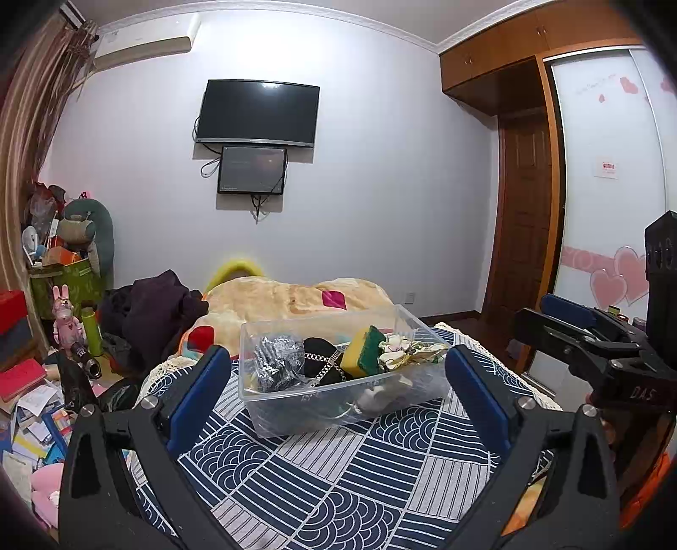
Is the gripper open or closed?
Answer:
The gripper is open.
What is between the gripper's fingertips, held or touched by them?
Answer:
It doesn't appear to be holding anything.
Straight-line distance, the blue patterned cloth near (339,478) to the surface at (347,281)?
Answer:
~86 centimetres
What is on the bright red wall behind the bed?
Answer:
The wall is white, not red; it has two dark screens on it.
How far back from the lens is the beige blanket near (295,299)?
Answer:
~86 centimetres
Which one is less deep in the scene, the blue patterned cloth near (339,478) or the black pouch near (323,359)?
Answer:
The blue patterned cloth
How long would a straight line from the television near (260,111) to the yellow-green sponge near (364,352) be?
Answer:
~156 centimetres
